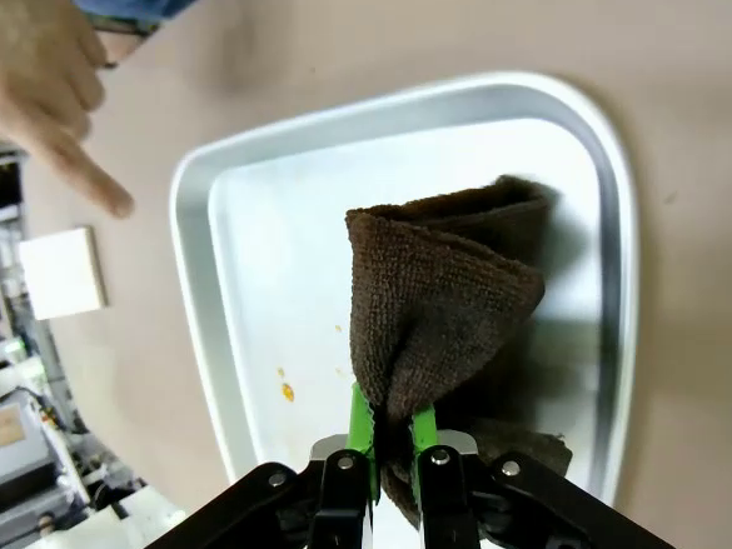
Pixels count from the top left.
Prompt: Not the pixel distance, the real one: how far is the cloth at (444,304) from the tray at (389,103)? (in centimeters)
Response: 11.0

Prompt: What distance separates the spot at pixel (401,131) from the camera? (in centimeters)
Response: 21.2

Prompt: Camera-to-tray at (389,103) range? (in centimeters)
Response: 19.1

